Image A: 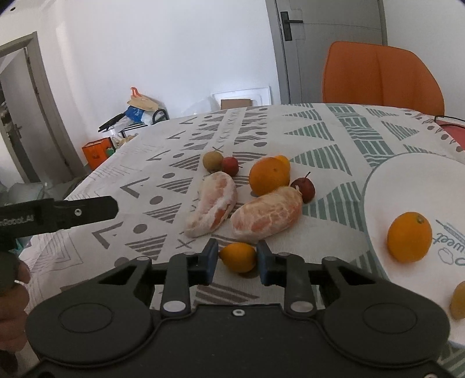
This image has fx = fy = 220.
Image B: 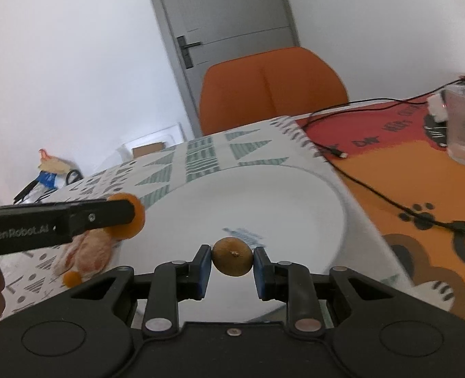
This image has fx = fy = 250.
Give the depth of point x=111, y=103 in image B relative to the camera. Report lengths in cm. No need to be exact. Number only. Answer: 162
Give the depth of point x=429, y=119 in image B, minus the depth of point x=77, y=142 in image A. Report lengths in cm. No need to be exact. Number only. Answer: -170
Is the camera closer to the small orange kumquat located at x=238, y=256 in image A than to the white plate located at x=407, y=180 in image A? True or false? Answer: true
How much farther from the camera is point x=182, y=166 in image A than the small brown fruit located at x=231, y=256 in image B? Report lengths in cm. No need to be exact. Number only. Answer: 18
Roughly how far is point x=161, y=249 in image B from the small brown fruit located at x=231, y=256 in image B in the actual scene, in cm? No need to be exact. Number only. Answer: 15
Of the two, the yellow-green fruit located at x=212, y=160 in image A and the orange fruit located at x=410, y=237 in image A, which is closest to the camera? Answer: orange fruit
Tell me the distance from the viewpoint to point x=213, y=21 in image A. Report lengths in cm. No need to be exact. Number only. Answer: 124
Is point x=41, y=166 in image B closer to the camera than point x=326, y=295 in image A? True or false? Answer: false
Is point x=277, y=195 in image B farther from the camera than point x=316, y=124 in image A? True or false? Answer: false
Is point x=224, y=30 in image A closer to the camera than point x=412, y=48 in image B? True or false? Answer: false
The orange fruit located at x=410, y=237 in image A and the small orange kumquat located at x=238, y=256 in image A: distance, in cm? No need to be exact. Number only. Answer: 12
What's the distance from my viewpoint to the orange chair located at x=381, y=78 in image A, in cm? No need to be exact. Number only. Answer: 55
